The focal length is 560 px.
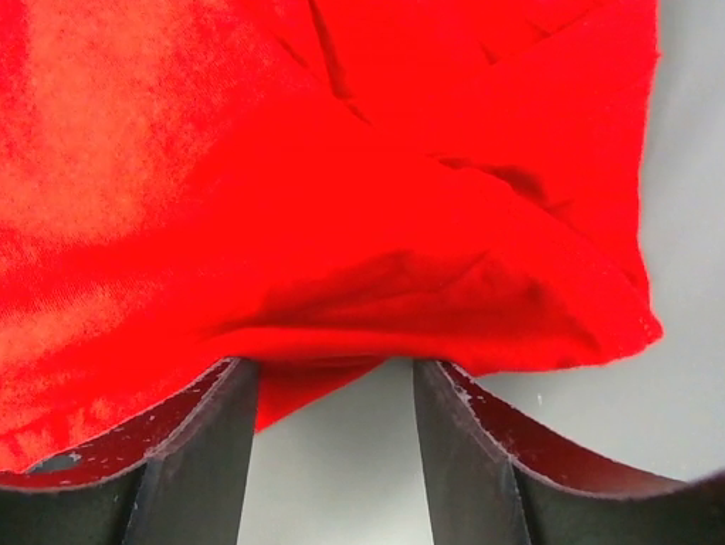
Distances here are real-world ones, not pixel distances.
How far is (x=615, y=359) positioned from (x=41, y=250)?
14.7 cm

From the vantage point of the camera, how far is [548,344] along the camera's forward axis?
0.137 m

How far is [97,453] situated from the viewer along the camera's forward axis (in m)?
0.076

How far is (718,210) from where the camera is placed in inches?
5.50

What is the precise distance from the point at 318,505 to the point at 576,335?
0.288ft

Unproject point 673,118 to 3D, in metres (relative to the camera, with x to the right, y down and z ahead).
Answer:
(0.075, -0.037, 0.135)

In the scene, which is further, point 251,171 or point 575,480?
point 251,171

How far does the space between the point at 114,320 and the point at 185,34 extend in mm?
72

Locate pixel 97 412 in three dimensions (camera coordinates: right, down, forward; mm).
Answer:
(-72, 38, 147)

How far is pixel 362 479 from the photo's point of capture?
0.159 meters

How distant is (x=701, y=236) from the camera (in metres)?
0.141

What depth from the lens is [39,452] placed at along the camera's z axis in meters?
0.148

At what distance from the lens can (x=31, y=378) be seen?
0.146 metres

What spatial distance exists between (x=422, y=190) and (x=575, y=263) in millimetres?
40

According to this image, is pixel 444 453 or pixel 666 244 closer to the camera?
pixel 444 453

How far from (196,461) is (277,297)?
0.189 feet

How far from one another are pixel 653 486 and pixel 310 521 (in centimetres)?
12.3

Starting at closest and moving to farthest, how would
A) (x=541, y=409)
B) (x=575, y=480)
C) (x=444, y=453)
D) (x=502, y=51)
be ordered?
(x=575, y=480), (x=444, y=453), (x=502, y=51), (x=541, y=409)

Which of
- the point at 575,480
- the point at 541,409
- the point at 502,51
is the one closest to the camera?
the point at 575,480

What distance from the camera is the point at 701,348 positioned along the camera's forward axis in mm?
147

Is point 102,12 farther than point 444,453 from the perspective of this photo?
Yes

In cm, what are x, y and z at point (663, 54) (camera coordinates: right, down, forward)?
(7.1, -5.1, 13.2)

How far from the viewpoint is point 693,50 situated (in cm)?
13.2
